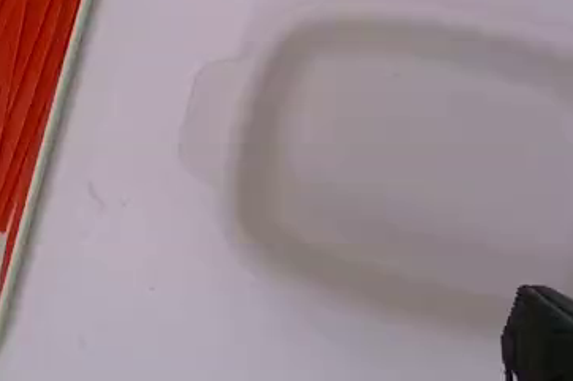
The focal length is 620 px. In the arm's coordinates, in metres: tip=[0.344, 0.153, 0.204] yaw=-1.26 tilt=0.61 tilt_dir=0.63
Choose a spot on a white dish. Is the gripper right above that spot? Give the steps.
White dish: pixel (249, 138)
Going straight down, the gripper lands at: (314, 220)
Error right in the image ≈ -0.029 m
Error up in the image ≈ 0.042 m
Image right, in the arm's axes = (cos(yaw), sin(yaw)) = (cos(-1.26), sin(-1.26)) = (0.306, -0.952)
Image up, in the arm's axes = (-sin(yaw), cos(yaw)) = (0.952, 0.306)
Move = error right × image right + error up × image up = -0.029 × (0.306, -0.952) + 0.042 × (0.952, 0.306) = (0.031, 0.040) m
New position = tip + move = (0.344, 0.153) + (0.031, 0.040) = (0.375, 0.193) m
Length of the move = √(0.031² + 0.040²) = 0.051 m
Lined up (within 0.02 m)? 0.051 ≥ 0.02, so no
